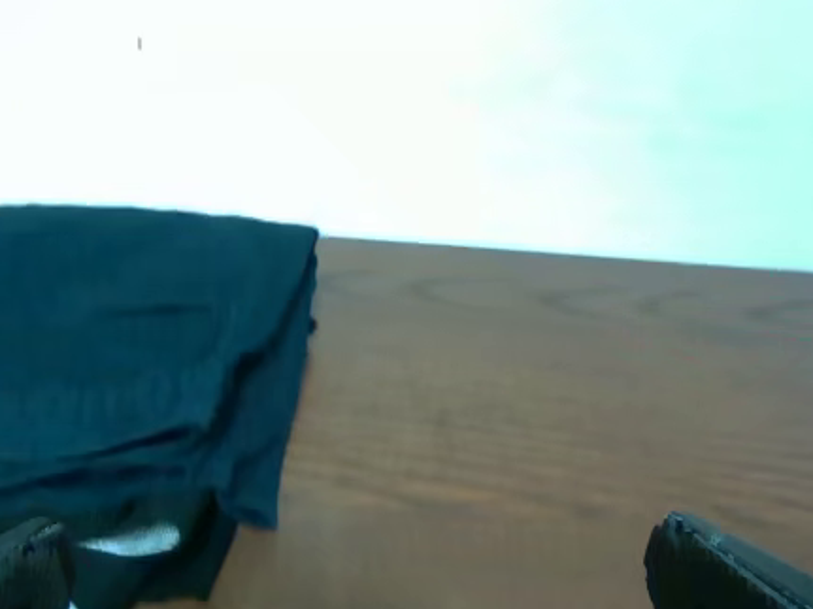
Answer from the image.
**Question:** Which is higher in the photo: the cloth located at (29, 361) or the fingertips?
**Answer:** the cloth located at (29, 361)

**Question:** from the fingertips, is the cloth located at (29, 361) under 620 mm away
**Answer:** yes

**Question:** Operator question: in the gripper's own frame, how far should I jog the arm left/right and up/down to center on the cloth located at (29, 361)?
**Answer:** left by 163 mm; down by 72 mm

